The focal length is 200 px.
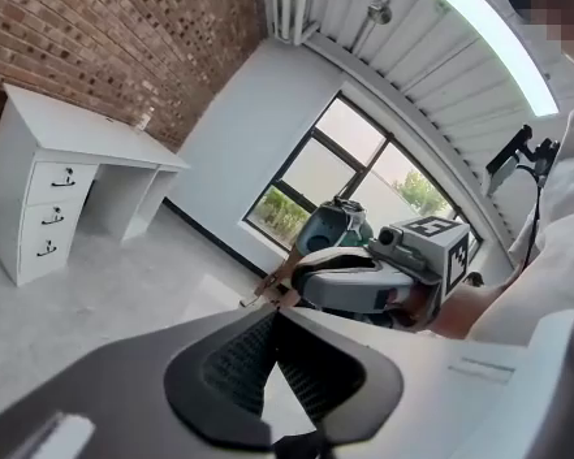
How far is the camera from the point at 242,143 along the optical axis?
223.7 cm

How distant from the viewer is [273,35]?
1.807m

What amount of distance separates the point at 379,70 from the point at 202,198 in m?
2.824

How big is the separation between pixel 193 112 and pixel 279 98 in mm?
1062

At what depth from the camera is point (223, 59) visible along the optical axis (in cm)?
160.8

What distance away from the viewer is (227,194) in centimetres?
236.9

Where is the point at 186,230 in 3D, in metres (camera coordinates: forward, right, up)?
(2.222, -1.217, -0.029)

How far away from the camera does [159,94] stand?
1248 millimetres

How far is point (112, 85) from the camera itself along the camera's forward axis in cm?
80.8

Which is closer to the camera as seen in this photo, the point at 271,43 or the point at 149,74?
the point at 149,74

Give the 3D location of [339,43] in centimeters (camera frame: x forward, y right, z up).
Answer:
(186.9, 71.3, 236.9)

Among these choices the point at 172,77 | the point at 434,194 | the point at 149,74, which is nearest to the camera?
the point at 149,74

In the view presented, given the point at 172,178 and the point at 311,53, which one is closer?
the point at 172,178

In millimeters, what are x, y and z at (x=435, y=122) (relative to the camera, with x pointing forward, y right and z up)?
(2110, 2046, 1403)

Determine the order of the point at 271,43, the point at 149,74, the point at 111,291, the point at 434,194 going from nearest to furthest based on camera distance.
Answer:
the point at 111,291
the point at 149,74
the point at 271,43
the point at 434,194

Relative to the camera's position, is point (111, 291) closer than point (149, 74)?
Yes

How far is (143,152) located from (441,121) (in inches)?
127.84

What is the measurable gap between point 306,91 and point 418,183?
2.166 metres

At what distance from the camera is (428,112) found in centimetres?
202.9

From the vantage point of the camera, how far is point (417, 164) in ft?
8.698

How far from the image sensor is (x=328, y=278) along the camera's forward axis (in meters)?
0.149

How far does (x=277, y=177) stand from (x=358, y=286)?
8.319 ft

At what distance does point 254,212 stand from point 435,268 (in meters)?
2.567
